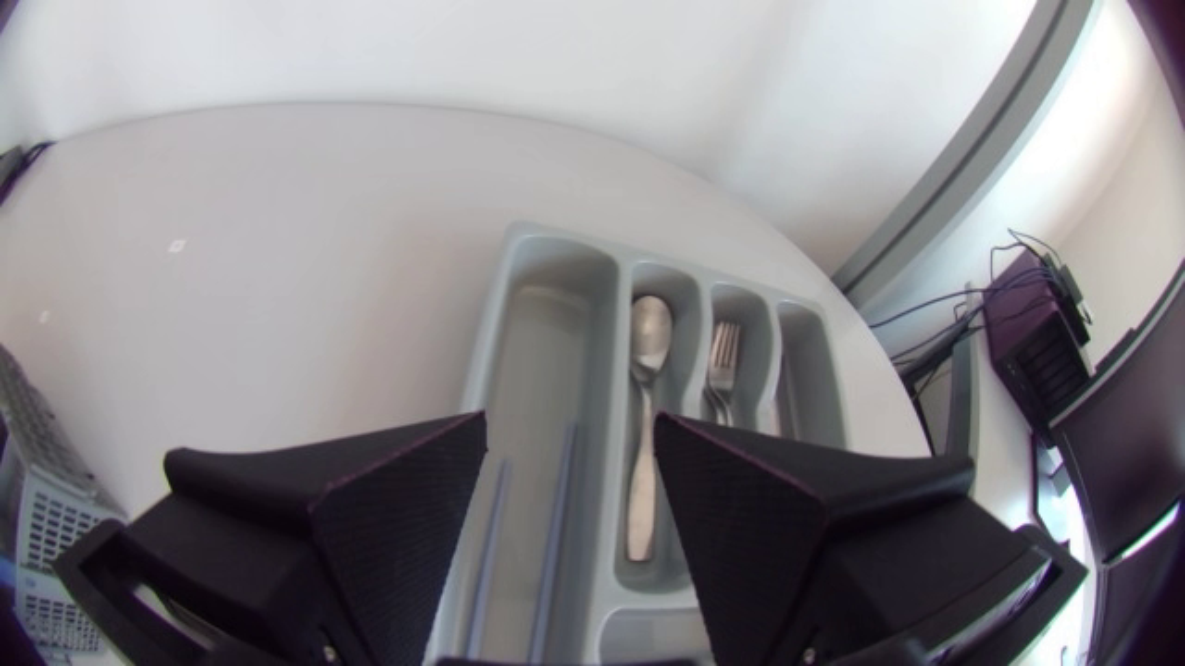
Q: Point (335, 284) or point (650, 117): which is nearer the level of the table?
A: Point (335, 284)
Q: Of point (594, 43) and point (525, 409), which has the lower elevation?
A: Point (525, 409)
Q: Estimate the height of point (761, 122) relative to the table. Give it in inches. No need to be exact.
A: 3 inches
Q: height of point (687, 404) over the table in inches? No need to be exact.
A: 1 inch
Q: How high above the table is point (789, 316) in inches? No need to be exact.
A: 2 inches
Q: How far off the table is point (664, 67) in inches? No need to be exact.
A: 4 inches
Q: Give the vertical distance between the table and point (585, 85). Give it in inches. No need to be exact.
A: 2 inches
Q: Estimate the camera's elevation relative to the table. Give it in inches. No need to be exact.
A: 11 inches
